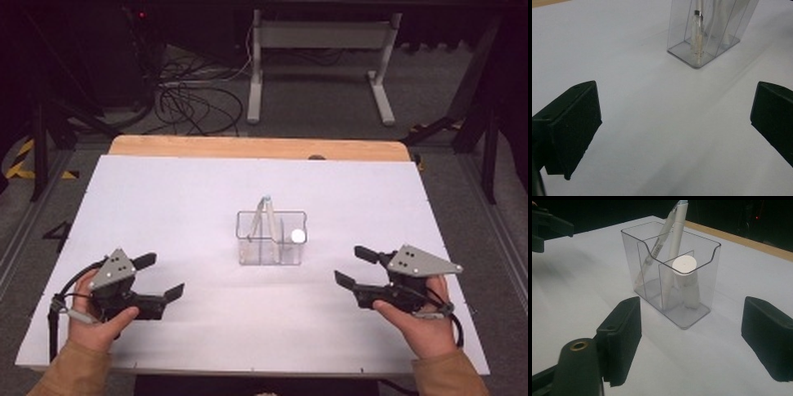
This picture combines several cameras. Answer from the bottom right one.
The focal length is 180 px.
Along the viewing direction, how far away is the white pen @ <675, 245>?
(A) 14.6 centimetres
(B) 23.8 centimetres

B

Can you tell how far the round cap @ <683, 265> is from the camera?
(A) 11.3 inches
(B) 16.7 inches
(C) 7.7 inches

C

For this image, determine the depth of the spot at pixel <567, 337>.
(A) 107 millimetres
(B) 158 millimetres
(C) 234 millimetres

C

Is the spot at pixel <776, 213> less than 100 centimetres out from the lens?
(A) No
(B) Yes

A

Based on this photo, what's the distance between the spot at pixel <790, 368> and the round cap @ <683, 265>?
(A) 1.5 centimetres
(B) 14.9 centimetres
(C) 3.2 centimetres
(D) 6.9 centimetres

B

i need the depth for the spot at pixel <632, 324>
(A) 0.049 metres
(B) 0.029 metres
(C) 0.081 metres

C

